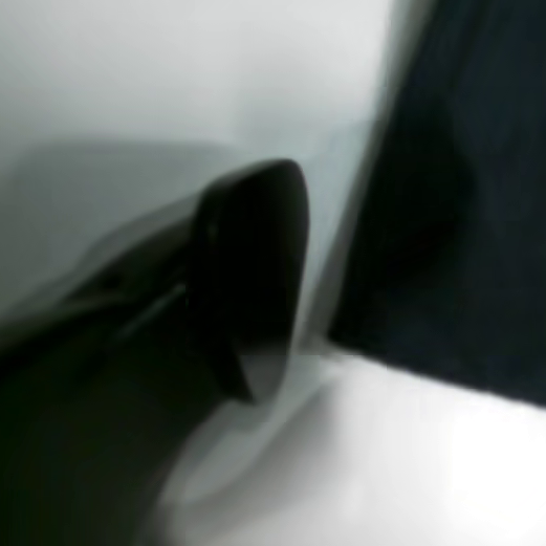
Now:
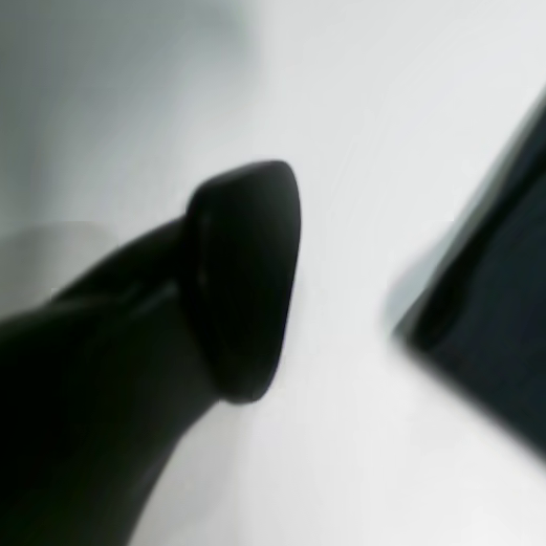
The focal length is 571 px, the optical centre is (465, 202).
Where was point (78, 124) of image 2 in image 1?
out of view
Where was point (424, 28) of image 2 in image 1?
out of view
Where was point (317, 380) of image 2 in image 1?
out of view
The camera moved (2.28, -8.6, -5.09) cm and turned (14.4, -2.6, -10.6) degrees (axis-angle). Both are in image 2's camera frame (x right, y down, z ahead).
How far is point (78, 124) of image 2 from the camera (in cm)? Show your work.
In image 1: out of view, so can't triangulate
Depth by eye ≈ 18.4 cm
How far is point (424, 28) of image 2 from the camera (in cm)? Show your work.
In image 1: out of view, so can't triangulate
Depth by eye ≈ 25.4 cm
